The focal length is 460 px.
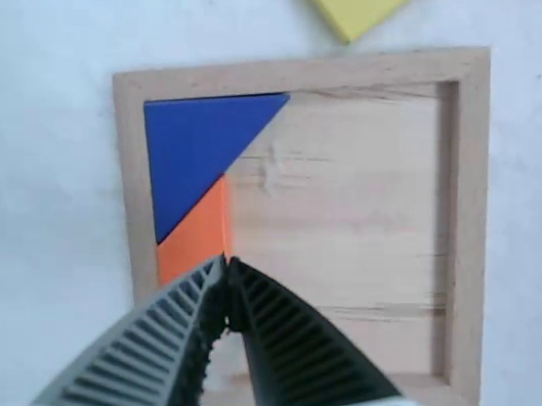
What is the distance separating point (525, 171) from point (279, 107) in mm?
82

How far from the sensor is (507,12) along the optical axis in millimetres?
143

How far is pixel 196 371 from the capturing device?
0.329 feet

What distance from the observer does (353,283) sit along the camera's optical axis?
0.535 feet

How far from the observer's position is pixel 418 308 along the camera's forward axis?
16.6 cm

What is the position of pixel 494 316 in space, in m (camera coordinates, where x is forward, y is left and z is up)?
(0.169, -0.077, -0.039)

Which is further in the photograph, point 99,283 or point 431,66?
point 99,283

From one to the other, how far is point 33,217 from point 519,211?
0.545ft

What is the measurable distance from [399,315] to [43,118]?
0.458 feet

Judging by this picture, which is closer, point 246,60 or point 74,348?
point 246,60

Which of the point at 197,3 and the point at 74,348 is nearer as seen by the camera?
the point at 197,3

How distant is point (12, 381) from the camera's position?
7.08 inches

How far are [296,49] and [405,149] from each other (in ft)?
0.15

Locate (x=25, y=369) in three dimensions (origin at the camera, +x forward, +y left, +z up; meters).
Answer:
(0.178, 0.095, -0.065)

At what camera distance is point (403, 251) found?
0.16 metres

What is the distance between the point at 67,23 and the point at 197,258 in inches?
3.45

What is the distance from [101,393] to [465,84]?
129 mm

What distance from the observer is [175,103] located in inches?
5.64

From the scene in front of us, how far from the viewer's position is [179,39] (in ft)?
0.48

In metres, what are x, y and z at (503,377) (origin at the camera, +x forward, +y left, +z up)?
(0.175, -0.083, -0.062)

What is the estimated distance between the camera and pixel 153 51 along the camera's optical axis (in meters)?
0.15
